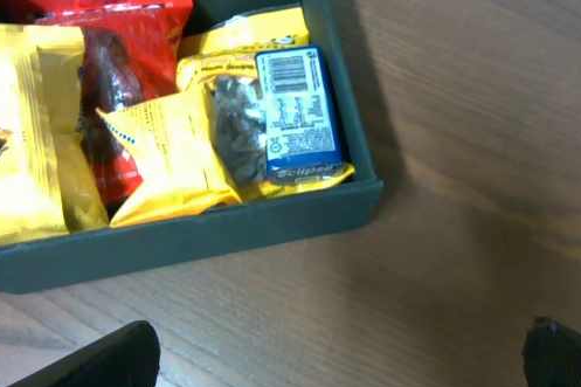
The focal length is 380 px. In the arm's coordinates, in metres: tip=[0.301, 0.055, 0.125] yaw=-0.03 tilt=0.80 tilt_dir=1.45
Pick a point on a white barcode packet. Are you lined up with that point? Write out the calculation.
White barcode packet: at (303, 151)
Going straight down, the gripper lands at: (317, 350)
Gap right in the picture ≈ -0.012 m
Gap up in the picture ≈ 0.093 m
Picture right, in the arm's axes = (cos(yaw), sin(yaw)) = (cos(-0.03), sin(-0.03)) = (1.000, -0.030)
Picture up, in the arm's axes = (-sin(yaw), cos(yaw)) = (0.030, 1.000)
Move = gap right * picture right + gap up * picture up = -0.012 * (1.000, -0.030) + 0.093 * (0.030, 1.000) = (-0.009, 0.093) m
Target = tip + move = (0.301, 0.055) + (-0.009, 0.093) = (0.292, 0.148) m
Distance to move = sqrt((-0.009)^2 + 0.093^2) = 0.093 m
Lined up (within 0.02 m)? 0.093 >= 0.02, so no
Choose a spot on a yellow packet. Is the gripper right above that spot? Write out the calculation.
Yellow packet: at (160, 128)
Going straight down, the gripper lands at: (317, 350)
Gap right in the picture ≈ -0.079 m
Gap up in the picture ≈ 0.097 m
Picture right, in the arm's axes = (cos(yaw), sin(yaw)) = (cos(-0.03), sin(-0.03)) = (1.000, -0.030)
Picture up, in the arm's axes = (-sin(yaw), cos(yaw)) = (0.030, 1.000)
Move = gap right * picture right + gap up * picture up = -0.079 * (1.000, -0.030) + 0.097 * (0.030, 1.000) = (-0.076, 0.099) m
Target = tip + move = (0.301, 0.055) + (-0.076, 0.099) = (0.225, 0.154) m
Distance to move = sqrt((-0.076)^2 + 0.099^2) = 0.125 m
Lined up (within 0.02 m)? 0.125 >= 0.02, so no
